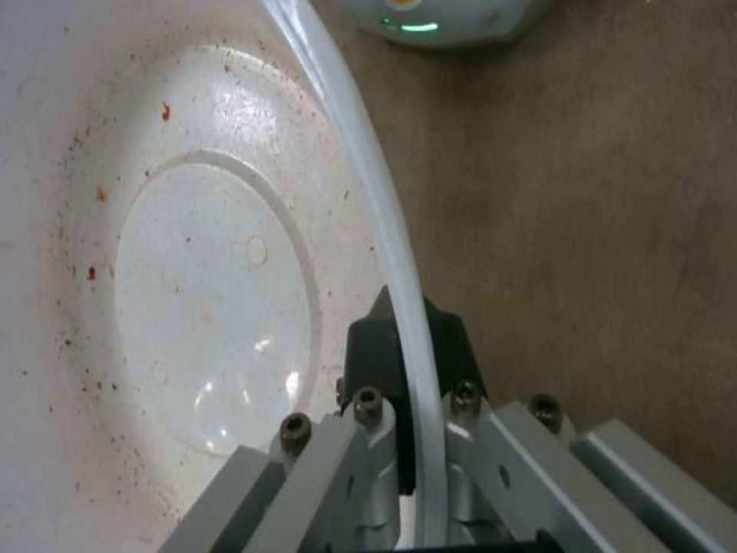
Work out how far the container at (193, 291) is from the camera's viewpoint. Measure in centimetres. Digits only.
17.5

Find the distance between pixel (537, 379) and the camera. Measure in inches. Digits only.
30.1

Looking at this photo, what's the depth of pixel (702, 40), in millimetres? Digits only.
572

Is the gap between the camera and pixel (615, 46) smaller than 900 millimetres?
yes

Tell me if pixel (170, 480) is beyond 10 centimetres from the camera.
yes

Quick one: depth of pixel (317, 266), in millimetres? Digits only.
163

